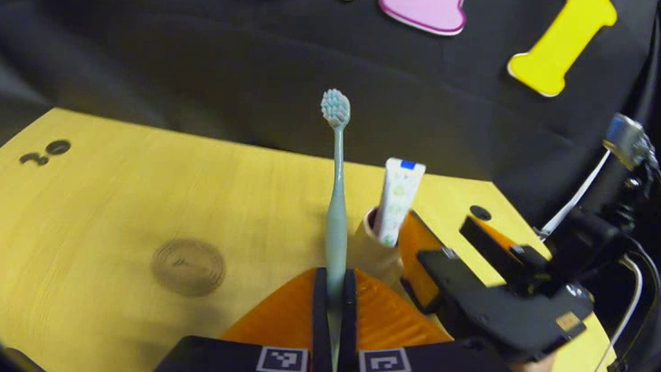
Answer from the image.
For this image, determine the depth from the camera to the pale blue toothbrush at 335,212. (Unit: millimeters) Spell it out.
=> One hundred forty-five millimetres.
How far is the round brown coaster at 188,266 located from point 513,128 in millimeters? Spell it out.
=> Six hundred sixty-three millimetres.
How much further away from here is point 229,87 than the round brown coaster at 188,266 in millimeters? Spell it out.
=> One hundred twenty millimetres.
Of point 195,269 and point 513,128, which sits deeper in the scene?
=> Point 513,128.
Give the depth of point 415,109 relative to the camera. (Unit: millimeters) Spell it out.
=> Four hundred ninety millimetres.
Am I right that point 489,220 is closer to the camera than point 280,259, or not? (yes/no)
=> No.
